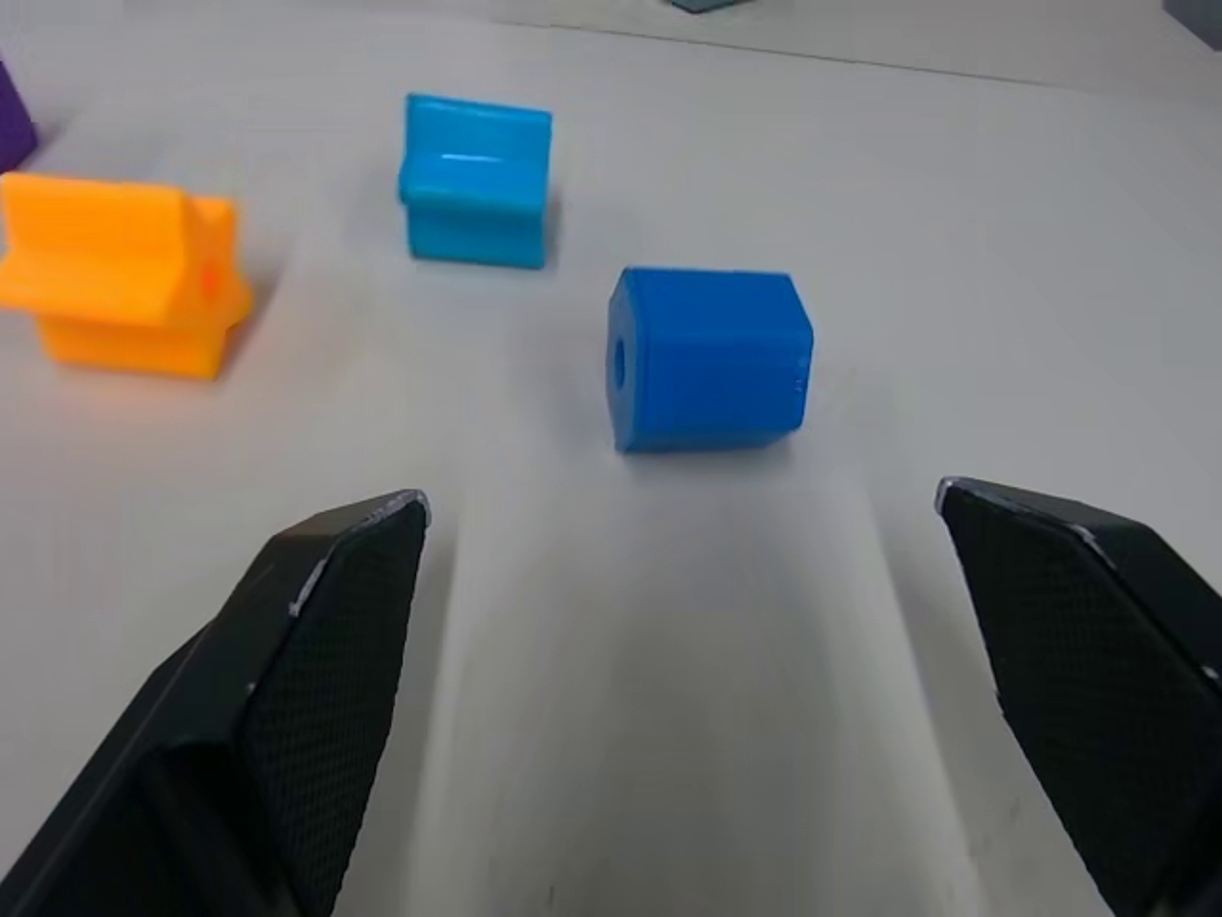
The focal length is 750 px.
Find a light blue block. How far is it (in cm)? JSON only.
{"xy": [474, 176], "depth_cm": 15.9}
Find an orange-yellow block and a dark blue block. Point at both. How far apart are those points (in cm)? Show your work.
Orange-yellow block: pixel (125, 270), depth ≈ 12.3 cm
Dark blue block: pixel (711, 358), depth ≈ 12.2 cm
Difference in the image plane ≈ 9.9 cm
Depth difference = 12.3 - 12.2 = 0.1 cm
Total distance = √(difference in the image plane² + depth difference²) = √(9.9² + 0.1²) = 9.9 cm
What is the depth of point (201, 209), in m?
0.130
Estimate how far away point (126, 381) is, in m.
0.137
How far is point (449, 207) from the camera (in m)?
0.158
